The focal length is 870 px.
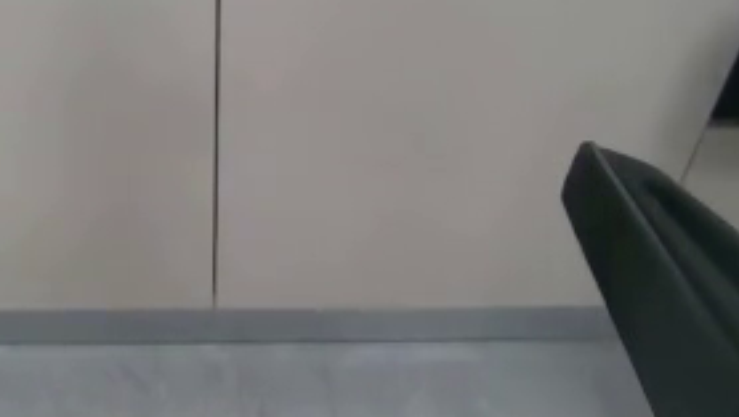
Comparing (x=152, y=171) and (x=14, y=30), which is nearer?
(x=14, y=30)

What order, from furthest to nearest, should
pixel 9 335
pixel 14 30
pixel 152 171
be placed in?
pixel 9 335 → pixel 152 171 → pixel 14 30

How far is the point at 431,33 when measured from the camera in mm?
680

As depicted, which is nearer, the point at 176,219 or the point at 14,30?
the point at 14,30

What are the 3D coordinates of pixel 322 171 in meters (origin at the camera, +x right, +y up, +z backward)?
(-0.043, 0.033, -0.755)

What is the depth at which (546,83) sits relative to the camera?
0.733 meters

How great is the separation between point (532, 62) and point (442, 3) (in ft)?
0.316

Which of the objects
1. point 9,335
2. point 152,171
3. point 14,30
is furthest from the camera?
point 9,335

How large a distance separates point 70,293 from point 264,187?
225mm

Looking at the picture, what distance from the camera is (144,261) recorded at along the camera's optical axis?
31.05 inches

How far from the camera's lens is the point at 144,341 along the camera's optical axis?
938mm

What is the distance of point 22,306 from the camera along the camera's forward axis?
798mm

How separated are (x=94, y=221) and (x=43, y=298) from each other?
0.115 meters

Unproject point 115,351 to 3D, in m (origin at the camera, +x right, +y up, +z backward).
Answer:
(-0.283, -0.159, -0.929)

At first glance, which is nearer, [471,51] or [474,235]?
[471,51]

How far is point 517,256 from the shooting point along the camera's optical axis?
2.853 ft

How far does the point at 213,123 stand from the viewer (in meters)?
0.698

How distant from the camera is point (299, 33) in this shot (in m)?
0.657

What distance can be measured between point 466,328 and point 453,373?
0.180 feet

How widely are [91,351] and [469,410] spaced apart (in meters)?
0.414

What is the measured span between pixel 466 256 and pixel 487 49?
0.232 m

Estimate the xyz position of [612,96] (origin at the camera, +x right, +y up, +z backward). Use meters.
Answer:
(0.191, 0.091, -0.754)

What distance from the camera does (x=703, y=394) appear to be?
0.103 m
